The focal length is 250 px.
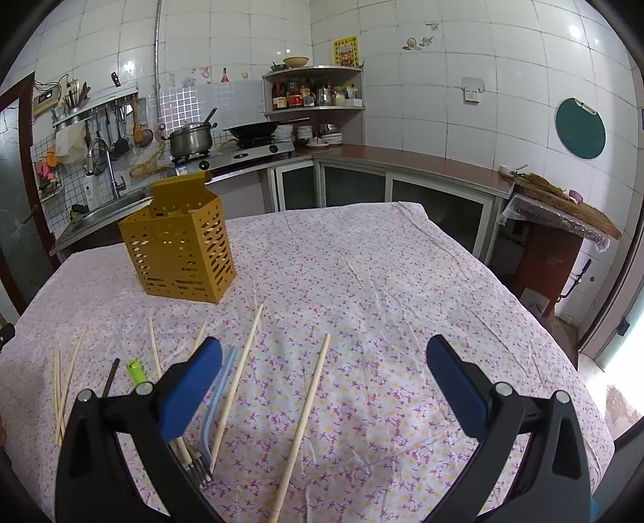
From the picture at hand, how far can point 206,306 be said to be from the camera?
0.31 m

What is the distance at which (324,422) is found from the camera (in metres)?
0.18

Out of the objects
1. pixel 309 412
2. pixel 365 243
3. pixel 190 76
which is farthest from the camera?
pixel 190 76

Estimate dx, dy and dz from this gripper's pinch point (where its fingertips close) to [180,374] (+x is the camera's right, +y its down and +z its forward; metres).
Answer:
(-0.052, 0.003, -0.057)

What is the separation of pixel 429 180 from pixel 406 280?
0.80 meters

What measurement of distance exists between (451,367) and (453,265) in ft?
1.08

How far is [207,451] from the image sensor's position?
151 mm

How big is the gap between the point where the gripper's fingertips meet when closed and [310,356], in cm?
13.3

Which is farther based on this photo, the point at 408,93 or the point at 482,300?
the point at 408,93

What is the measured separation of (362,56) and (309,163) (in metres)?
1.02

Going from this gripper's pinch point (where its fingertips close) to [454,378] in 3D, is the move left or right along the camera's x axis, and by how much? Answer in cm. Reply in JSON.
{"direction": "right", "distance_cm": 4.8}

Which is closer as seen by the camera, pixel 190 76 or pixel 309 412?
pixel 309 412

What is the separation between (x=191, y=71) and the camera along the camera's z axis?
3.582 ft

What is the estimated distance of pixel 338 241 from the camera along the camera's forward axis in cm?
44.9

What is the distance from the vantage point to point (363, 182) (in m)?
1.28

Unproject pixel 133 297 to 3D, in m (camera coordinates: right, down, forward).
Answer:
(-0.319, 0.055, 0.327)

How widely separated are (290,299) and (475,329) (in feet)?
0.79

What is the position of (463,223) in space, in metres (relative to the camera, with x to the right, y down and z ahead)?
(0.613, -0.179, 0.950)

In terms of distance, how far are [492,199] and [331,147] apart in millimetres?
1235

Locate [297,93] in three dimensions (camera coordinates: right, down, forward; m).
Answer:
(-0.185, -1.266, 1.506)

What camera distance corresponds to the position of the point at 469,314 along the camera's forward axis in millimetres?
276

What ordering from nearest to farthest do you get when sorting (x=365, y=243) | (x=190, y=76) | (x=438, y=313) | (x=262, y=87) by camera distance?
(x=438, y=313) < (x=365, y=243) < (x=190, y=76) < (x=262, y=87)

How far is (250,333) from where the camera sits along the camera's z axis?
27.1 cm

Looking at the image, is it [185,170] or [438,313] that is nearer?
[438,313]

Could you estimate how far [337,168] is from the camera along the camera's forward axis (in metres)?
1.36

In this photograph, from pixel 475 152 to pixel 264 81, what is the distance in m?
1.59

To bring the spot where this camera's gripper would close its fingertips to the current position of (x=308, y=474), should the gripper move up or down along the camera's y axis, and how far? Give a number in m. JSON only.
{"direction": "down", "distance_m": 0.127}
